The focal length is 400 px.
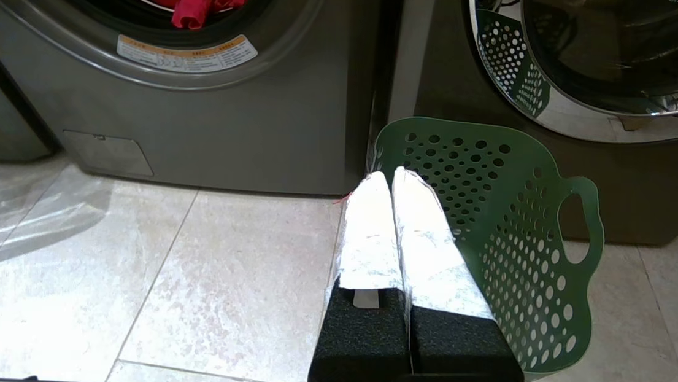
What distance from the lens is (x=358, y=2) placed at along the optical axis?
579mm

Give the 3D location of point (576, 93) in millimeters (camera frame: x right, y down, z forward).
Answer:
(353, -146, 574)

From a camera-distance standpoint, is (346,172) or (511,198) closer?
(511,198)

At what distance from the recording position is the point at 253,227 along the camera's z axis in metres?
0.892

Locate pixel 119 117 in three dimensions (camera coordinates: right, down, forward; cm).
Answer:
(-42.7, -14.3, 79.6)

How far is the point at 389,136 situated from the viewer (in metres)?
0.646

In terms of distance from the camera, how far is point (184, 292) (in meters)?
0.792

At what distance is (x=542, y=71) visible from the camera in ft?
1.816

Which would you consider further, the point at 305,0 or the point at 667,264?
the point at 667,264

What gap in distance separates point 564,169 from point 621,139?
4.17 inches

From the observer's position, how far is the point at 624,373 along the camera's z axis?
2.269 feet

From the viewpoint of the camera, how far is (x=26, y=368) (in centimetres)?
69.8

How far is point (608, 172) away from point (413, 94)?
1.245 feet

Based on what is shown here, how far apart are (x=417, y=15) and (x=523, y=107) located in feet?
0.707

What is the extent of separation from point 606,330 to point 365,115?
2.066 ft

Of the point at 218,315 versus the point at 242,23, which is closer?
the point at 242,23

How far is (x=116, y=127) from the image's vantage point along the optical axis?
819 millimetres

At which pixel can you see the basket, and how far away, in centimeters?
(515, 234), 67.4 centimeters
